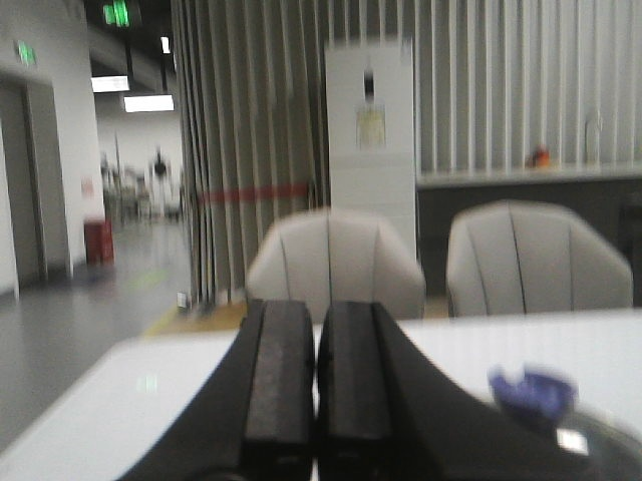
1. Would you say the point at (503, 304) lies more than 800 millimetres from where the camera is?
Yes.
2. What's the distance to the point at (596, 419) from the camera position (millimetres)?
Around 384 millimetres.
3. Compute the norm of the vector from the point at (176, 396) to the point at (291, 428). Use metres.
Around 0.630 metres.
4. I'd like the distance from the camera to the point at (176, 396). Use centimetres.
Around 64.4 centimetres.
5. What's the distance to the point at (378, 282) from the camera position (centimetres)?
Around 131.6 centimetres.
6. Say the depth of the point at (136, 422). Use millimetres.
Around 578 millimetres.
